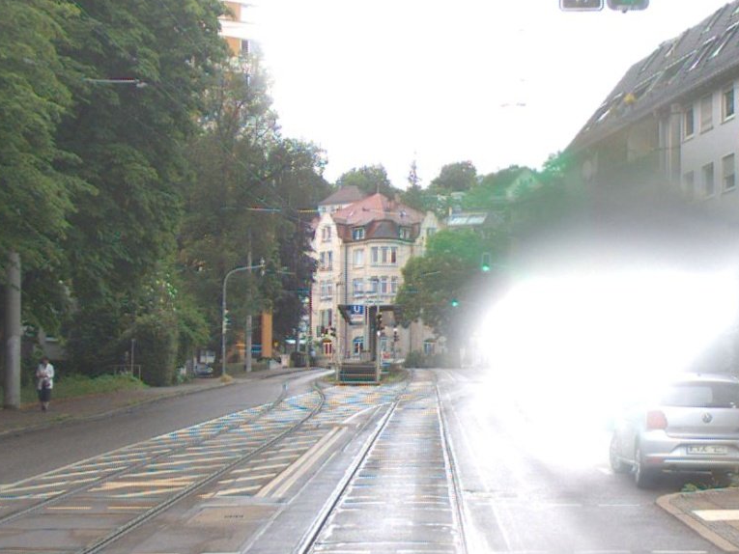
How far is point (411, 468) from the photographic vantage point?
80.2 ft

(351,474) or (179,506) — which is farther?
(351,474)

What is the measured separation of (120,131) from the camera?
47216 millimetres

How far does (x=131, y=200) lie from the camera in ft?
156

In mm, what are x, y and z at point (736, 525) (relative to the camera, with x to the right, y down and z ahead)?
(3759, 2419, 15678)

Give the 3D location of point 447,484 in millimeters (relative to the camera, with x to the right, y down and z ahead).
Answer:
(1086, 2743, 21584)

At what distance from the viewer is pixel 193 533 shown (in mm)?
16074

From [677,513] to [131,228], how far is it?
118ft

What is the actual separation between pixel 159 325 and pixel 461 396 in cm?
1421

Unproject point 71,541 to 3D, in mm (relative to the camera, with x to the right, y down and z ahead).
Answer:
(-2973, 2528, 15694)

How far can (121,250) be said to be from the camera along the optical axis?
2326 inches

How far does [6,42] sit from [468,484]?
22.5 meters

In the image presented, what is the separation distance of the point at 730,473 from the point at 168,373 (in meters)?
54.1

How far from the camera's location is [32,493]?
21.4 m

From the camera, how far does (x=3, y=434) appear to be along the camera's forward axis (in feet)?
122

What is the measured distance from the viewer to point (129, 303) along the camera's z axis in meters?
62.4

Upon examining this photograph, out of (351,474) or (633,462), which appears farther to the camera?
(351,474)

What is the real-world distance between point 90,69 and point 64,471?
21.6 metres

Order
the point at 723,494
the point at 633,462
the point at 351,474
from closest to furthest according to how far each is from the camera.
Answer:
the point at 723,494, the point at 633,462, the point at 351,474

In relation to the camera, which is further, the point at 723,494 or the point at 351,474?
the point at 351,474

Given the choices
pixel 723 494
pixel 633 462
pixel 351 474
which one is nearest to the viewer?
pixel 723 494

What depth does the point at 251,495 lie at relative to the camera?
20179 mm

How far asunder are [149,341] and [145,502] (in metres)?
52.0
